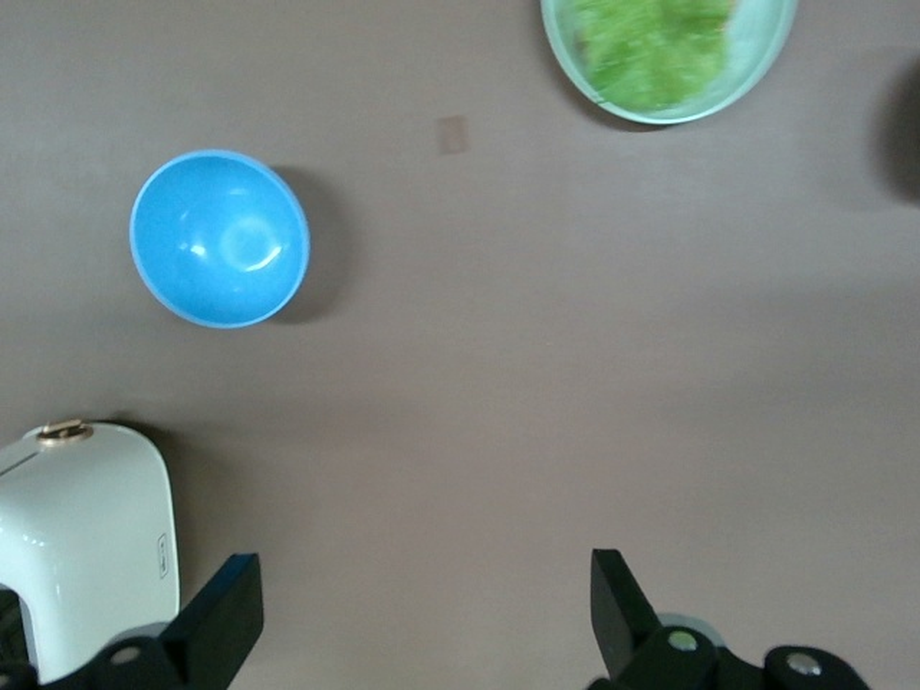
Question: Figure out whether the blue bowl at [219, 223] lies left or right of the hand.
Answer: left

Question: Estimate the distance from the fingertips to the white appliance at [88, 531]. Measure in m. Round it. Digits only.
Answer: 0.38

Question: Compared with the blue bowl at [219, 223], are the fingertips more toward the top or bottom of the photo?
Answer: Bottom.

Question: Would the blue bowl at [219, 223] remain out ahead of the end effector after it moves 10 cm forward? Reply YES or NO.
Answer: YES.

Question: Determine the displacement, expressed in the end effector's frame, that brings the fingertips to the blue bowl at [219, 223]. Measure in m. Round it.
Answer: left: 0.20, up: 0.14, forward: 0.32

